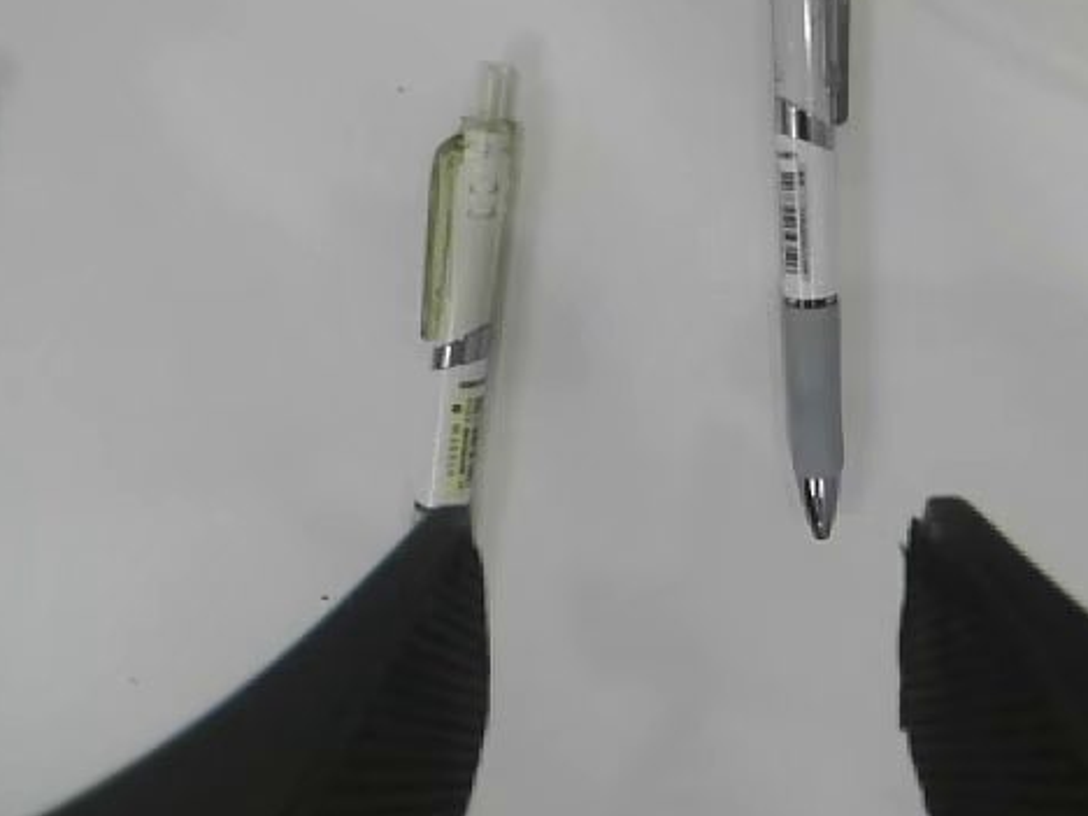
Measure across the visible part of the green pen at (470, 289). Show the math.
True size: about 1.7 cm
Endpoints: (425, 286), (503, 292)
Apparent size = sqrt((503 - 425)^2 + (292 - 286)^2) = 78 px
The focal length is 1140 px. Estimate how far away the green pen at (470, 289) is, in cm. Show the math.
Depth = focal length * true size / apparent size = 1140 * 1.7 / 78 = 24.8 cm
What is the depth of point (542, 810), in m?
0.276
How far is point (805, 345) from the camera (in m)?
0.235
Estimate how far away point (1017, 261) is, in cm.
24.0
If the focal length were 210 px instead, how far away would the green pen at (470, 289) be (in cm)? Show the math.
Depth = focal length * true size / apparent size = 210 * 1.7 / 78 = 4.6 cm
